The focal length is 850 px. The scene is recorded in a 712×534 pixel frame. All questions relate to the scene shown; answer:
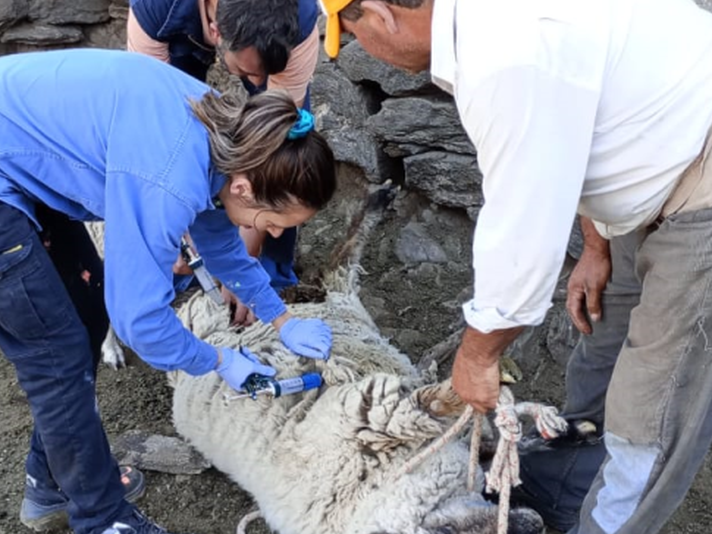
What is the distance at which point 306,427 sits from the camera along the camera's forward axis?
129 inches

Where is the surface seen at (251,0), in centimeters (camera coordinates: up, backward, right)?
(101, -325, -40)

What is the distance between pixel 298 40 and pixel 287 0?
25cm

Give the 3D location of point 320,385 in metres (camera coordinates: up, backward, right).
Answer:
(-0.47, -3.41, -0.14)

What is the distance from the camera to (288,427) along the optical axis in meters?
3.32

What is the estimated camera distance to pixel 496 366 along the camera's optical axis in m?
2.43

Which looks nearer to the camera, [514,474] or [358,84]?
[514,474]

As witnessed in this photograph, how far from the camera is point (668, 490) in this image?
2.45m

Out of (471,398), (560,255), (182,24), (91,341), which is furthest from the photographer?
(182,24)

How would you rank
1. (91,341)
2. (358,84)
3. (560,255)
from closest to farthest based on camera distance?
(560,255) → (91,341) → (358,84)

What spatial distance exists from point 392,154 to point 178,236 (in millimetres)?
2768

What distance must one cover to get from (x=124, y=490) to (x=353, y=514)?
87 centimetres

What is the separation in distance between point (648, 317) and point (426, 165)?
2.60m

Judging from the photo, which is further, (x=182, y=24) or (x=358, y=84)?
(x=358, y=84)

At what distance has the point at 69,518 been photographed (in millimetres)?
3135

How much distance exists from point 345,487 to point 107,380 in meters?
1.67

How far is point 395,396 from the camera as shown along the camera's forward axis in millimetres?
3146

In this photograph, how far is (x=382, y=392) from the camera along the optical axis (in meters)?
3.18

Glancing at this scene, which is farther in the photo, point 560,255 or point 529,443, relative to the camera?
point 529,443

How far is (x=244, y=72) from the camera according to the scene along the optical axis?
3.44 meters

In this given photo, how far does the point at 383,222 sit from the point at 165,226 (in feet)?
9.70

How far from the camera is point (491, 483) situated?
2.69 metres

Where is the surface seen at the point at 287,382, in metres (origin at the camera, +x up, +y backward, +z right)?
(-0.45, -3.31, -0.27)
